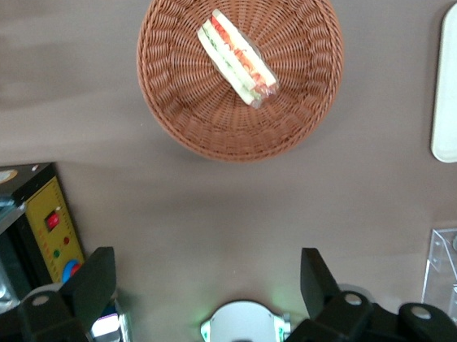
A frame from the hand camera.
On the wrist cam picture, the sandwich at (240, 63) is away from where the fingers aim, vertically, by 12.2 cm up.
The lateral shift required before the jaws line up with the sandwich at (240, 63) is 2.2 cm to the right.
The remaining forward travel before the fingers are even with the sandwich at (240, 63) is 25.9 cm.
